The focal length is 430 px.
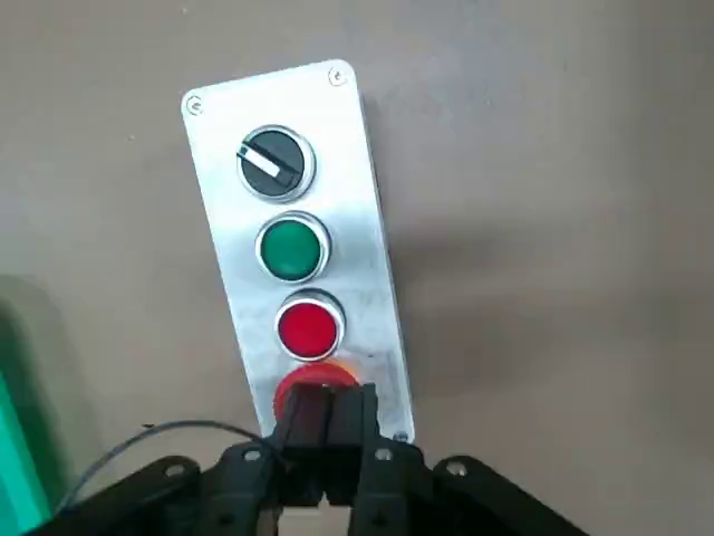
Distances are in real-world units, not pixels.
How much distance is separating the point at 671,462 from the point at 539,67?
24.7 cm

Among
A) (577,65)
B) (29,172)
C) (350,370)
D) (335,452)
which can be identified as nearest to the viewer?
(335,452)

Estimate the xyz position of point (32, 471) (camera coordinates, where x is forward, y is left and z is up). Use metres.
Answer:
(0.269, 0.206, -0.125)

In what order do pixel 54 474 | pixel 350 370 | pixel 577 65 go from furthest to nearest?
1. pixel 54 474
2. pixel 577 65
3. pixel 350 370

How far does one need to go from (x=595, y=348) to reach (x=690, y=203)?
0.306 ft

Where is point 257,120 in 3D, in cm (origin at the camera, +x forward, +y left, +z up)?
(16.7, 4.0, 5.9)

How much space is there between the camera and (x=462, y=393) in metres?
0.260

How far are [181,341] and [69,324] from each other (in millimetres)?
72

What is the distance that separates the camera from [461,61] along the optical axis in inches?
8.74

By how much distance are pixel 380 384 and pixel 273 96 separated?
126 millimetres

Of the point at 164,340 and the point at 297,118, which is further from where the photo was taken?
the point at 164,340

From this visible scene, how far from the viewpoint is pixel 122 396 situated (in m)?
0.275

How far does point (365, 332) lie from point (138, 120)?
17.5 centimetres

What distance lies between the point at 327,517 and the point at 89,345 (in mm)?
189

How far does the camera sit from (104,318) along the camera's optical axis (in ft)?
0.865

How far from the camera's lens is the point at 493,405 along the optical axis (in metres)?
0.261

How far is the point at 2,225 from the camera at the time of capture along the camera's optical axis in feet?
0.835

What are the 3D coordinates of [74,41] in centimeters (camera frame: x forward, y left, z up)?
(23.1, 15.4, 12.4)

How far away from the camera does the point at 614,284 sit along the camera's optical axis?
0.241 metres

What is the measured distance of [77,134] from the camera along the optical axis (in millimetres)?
241

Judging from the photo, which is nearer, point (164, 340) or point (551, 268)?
point (551, 268)

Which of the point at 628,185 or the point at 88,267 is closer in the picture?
the point at 628,185

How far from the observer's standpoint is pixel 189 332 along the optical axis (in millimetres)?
262
